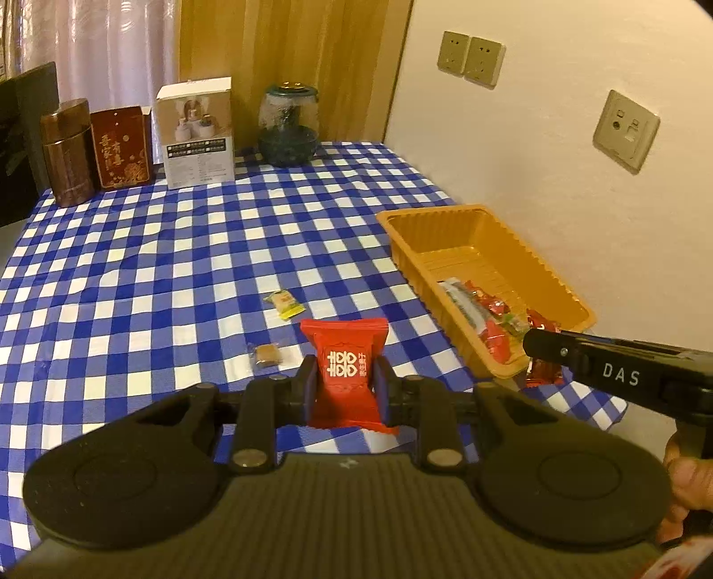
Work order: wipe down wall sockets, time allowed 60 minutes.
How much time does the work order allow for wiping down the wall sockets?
60 minutes
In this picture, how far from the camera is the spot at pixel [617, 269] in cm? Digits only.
34.9
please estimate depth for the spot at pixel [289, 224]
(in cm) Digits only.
50.9
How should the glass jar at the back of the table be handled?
Hold it firmly around the body with gentle pressure and set it down softly, since glass can break.
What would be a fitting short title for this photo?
Gripper Reaching Over a Table
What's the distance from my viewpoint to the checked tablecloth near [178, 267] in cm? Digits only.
40.9
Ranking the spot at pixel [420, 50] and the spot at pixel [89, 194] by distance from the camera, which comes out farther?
spot at pixel [420, 50]
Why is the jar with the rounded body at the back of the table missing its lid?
It isn't missing its lid; the jar has a dark lid on top.
